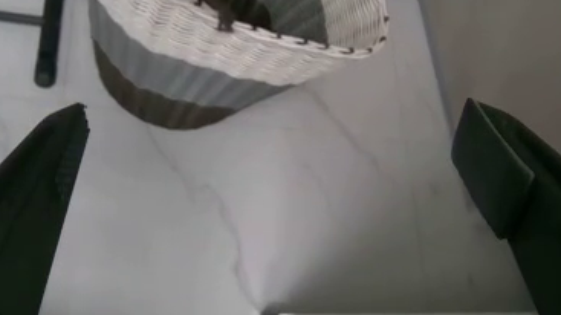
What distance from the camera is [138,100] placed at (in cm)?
89.9

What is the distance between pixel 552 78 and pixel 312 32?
22.46 inches

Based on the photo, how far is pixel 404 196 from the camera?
3.931 ft

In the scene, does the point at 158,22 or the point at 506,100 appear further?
the point at 506,100

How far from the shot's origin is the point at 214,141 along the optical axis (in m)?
1.041

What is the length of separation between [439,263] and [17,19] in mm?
1061

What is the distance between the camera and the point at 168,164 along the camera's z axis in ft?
3.247

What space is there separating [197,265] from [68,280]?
0.785 feet

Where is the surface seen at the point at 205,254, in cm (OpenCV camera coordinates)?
(-14.9, 18.9, 97.3)

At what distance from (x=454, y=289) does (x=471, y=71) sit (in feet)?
1.742

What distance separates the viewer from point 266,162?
107.7 cm

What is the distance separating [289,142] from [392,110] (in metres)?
0.306

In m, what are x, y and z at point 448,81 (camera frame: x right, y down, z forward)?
(0.435, -0.199, 1.328)

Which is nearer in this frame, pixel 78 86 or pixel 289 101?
pixel 78 86

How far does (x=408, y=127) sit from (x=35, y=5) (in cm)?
90.4

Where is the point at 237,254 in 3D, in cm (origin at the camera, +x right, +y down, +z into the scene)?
(-8.8, 19.2, 99.9)

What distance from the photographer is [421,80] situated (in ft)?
4.362

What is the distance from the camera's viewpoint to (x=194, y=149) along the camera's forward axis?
3.341ft

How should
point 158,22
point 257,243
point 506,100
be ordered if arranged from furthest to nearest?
point 506,100, point 257,243, point 158,22

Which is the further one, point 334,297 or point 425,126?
point 425,126

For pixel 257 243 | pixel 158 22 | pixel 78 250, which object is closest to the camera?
pixel 158 22

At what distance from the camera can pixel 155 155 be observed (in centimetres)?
98.2

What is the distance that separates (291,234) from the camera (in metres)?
1.056
